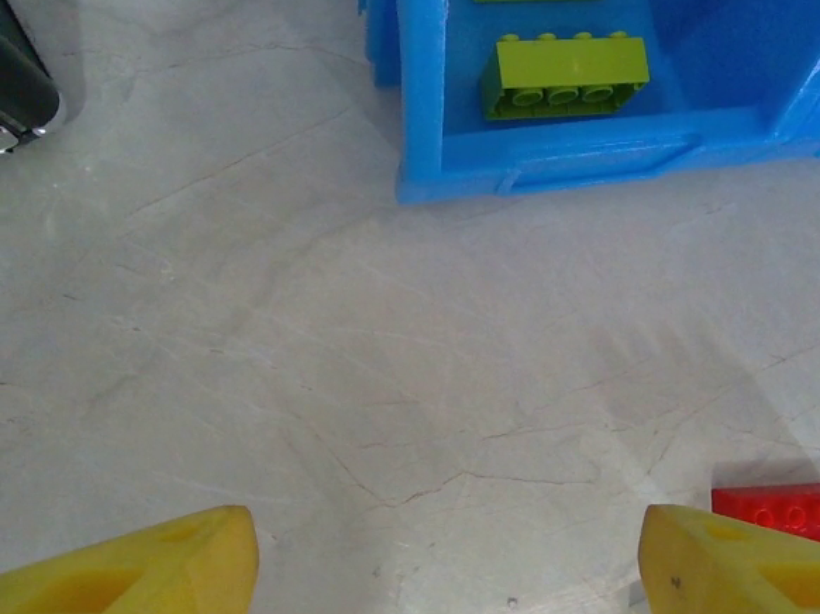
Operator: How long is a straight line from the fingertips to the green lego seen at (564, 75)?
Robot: 0.20 m
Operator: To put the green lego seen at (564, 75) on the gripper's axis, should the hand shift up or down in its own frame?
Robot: up
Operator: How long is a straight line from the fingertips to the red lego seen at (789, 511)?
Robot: 0.22 m
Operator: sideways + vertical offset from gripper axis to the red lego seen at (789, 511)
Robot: right 0.15 m; down 0.11 m
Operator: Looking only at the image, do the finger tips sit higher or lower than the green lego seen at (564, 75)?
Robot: lower
